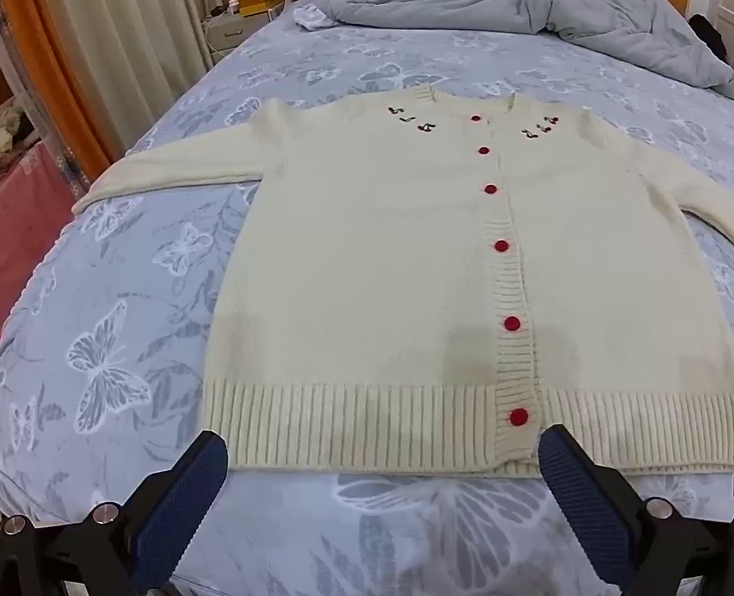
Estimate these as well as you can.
estimated depth of the surface at (141, 515) (metres) = 0.06
sensor-to-surface at (513, 190) distance (metres) = 0.37
the surface at (604, 155) z-depth (metres) = 0.43
Distance (the surface at (141, 515), the surface at (180, 163)) (metres) = 0.53
